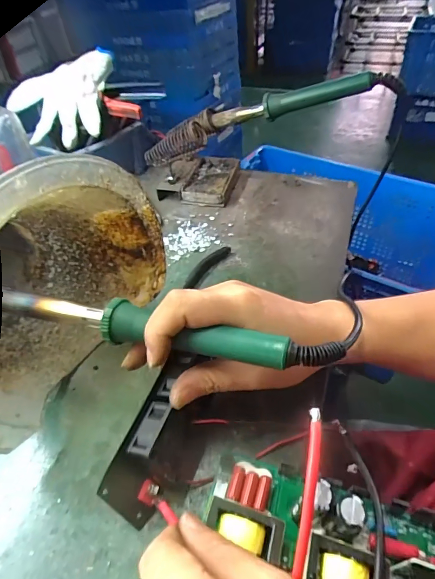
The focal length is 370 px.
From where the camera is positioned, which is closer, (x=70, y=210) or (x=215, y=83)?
(x=70, y=210)

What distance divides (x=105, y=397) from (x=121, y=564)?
12.6cm

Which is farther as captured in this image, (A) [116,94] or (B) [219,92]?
(B) [219,92]

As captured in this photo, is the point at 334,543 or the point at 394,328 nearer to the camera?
the point at 334,543

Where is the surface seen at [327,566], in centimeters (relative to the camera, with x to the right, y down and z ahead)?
(6.1, 15.5, 20.3)

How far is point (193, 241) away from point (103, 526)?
1.055 ft

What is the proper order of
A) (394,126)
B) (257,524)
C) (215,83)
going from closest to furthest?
(257,524) < (215,83) < (394,126)

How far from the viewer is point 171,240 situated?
485mm

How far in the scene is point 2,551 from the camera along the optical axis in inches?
9.58

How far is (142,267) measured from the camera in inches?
14.29

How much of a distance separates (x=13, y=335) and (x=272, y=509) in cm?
26.7

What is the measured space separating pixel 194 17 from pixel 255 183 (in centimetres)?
120.5

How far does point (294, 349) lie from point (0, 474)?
0.798 feet

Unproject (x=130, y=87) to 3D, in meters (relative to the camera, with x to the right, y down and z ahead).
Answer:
(-0.128, -0.298, 0.544)

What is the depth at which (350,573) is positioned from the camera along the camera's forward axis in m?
0.199

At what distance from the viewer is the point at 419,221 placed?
972mm

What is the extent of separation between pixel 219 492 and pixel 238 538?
4.4 cm

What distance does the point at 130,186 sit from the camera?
0.298 meters

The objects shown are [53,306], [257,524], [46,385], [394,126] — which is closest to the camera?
[257,524]

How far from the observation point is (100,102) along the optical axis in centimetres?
50.6

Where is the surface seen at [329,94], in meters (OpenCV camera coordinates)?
(0.136, -0.237, 0.450)

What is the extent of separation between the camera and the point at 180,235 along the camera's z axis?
1.597ft

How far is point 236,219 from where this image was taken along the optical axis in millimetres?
512
